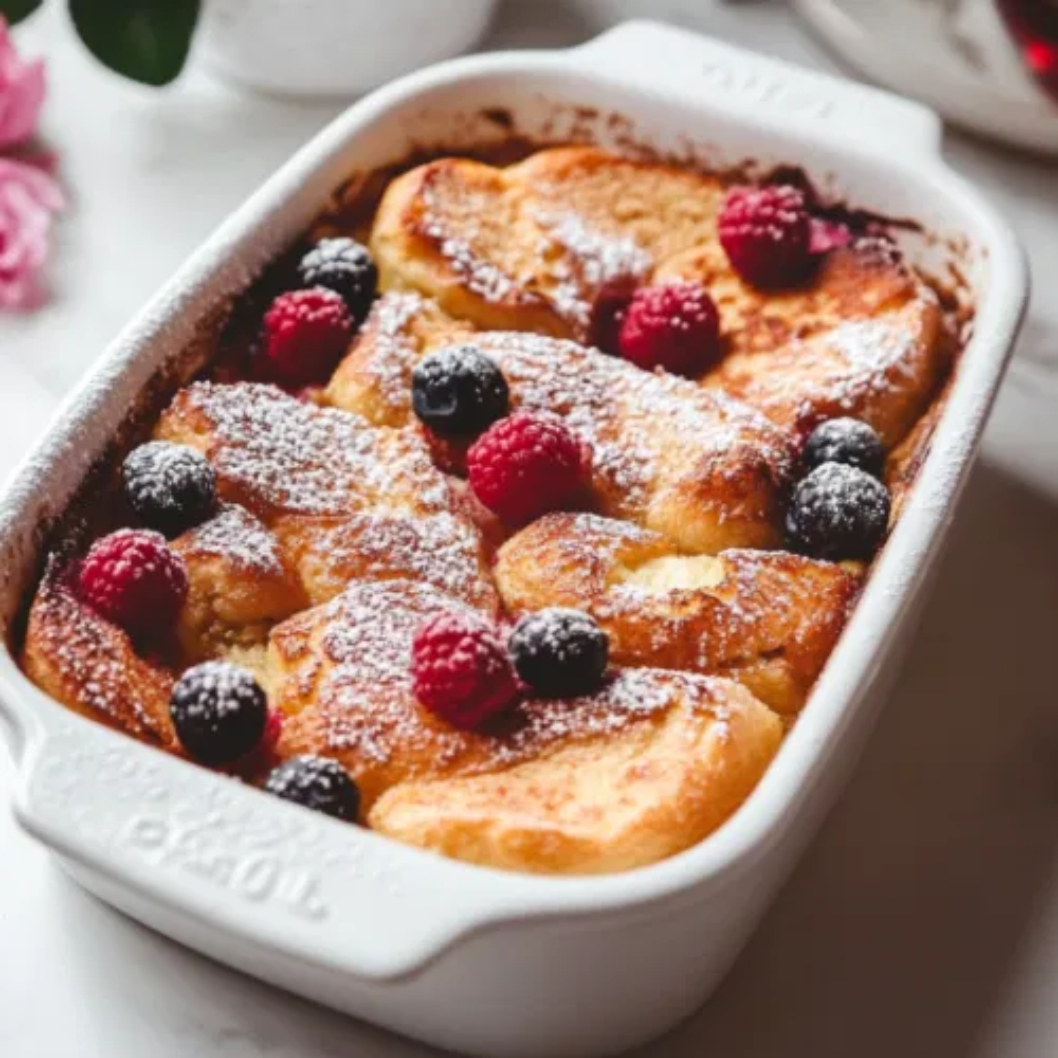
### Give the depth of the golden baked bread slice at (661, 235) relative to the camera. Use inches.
22

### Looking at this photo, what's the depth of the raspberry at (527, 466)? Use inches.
19

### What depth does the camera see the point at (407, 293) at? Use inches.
21

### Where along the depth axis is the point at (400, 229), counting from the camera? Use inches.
21

